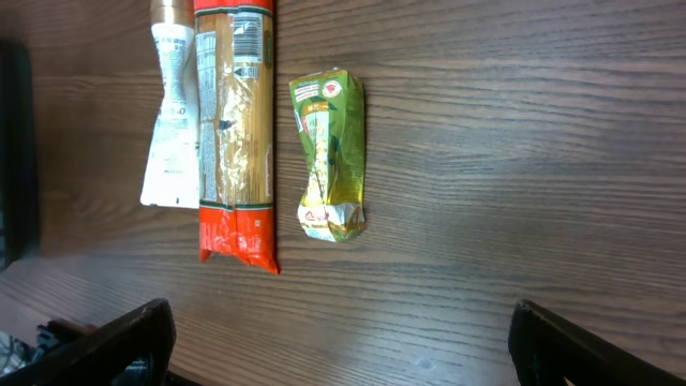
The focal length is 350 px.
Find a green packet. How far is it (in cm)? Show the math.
Location: (327, 92)
Opposite edges: (325, 72), (336, 241)
Size in pixels = √((336 − 325)² + (241 − 72)²) = 169 px
Actual size ≈ 13.9 cm
Depth = focal length × actual size / size in pixels = 350 × 13.9 / 169 = 28.8 cm
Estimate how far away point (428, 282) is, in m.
0.297
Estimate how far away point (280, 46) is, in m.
0.336
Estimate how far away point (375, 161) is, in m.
0.307
